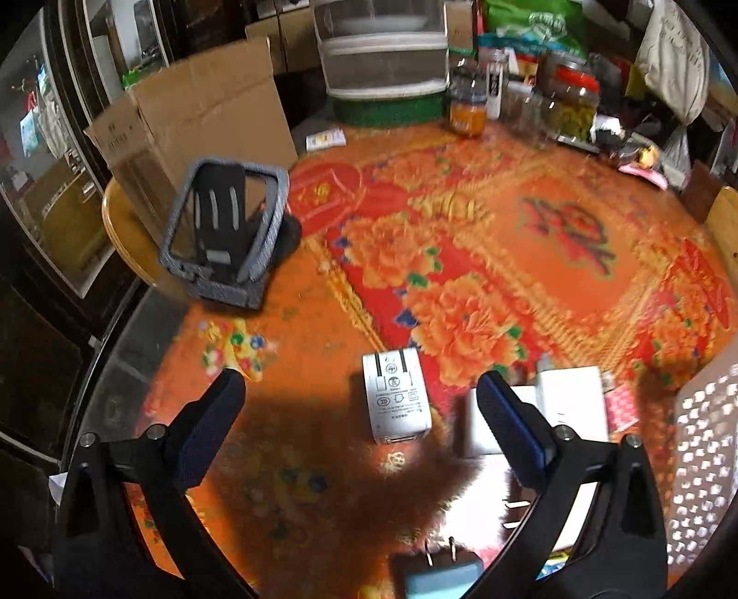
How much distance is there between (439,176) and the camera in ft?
1.142

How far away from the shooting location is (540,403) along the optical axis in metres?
0.141

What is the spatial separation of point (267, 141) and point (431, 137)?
274 mm

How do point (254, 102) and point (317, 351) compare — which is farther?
point (254, 102)

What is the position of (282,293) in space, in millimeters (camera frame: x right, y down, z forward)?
(-73, 3, 261)

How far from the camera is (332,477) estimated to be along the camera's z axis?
0.162m

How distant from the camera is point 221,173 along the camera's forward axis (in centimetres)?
21.7

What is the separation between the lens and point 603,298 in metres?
0.208

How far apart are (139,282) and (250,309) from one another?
1.922 ft

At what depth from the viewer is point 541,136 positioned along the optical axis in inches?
14.77

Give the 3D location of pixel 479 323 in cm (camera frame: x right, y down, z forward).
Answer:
(9.7, 2.7, 21.7)

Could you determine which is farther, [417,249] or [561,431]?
[417,249]

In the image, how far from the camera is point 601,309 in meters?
0.202

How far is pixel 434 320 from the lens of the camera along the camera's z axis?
0.225 metres

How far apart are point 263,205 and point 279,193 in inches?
0.87

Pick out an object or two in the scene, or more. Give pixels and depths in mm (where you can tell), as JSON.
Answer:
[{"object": "white perforated basket", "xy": [701, 466]}, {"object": "cardboard box", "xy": [194, 120], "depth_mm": 209}, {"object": "dark grey phone stand", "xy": [226, 235], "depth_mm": 235}, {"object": "pale blue plug", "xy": [443, 578]}, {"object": "desk", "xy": [531, 258], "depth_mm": 249}, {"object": "charger", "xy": [397, 400], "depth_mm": 139}]

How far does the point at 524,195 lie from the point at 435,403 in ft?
0.948

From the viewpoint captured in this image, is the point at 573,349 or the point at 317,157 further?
the point at 317,157
